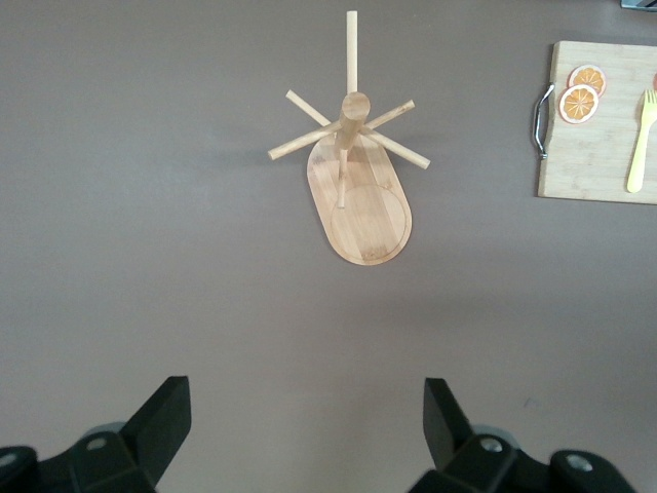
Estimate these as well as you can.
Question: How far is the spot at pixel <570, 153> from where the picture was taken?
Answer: 62.3 centimeters

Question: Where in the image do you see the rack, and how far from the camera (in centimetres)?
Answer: <359, 196>, 62.7 centimeters

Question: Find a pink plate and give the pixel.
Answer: can't see any pink plate

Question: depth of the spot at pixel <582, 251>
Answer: 65.8 centimeters

